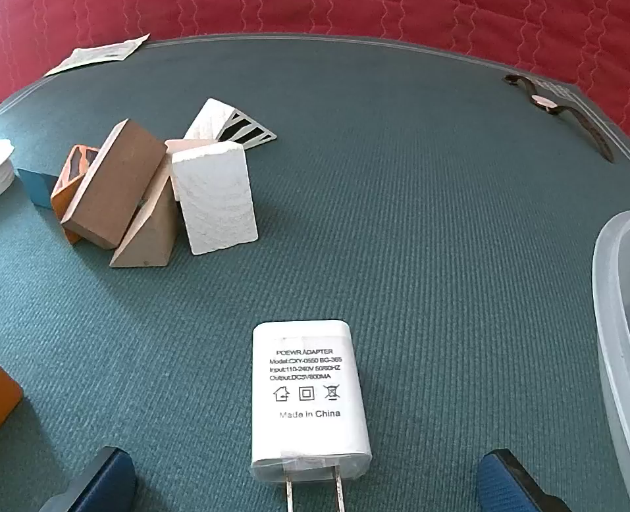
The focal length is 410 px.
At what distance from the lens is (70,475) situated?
0.093 metres

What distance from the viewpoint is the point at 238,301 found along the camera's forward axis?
0.147 meters

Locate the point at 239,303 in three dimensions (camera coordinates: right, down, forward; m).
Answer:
(-0.027, 0.017, 0.146)

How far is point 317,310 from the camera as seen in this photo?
0.474 ft

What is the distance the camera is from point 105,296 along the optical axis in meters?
0.148

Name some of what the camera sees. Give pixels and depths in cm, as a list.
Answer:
- white block (218, 196): 16.1 cm
- tan wedge (149, 229): 14.9 cm
- white power adapter (311, 393): 9.8 cm
- paper (100, 54): 47.1 cm
- watch (554, 107): 33.6 cm
- brown block (113, 183): 16.3 cm

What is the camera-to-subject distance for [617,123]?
19.07 inches

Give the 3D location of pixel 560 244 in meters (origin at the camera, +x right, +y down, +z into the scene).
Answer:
(0.127, -0.011, 0.184)

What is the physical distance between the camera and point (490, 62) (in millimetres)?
473

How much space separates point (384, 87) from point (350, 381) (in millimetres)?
302

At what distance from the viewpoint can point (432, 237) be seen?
7.03 inches

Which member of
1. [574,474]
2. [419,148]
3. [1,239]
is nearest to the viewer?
[574,474]

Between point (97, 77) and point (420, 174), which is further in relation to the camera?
point (97, 77)

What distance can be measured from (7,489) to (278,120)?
0.845 feet

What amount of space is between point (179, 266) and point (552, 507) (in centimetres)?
15.3

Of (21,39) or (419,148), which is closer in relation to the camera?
(419,148)

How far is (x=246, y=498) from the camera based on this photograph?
9.4 centimetres

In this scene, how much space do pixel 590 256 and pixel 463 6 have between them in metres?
0.449
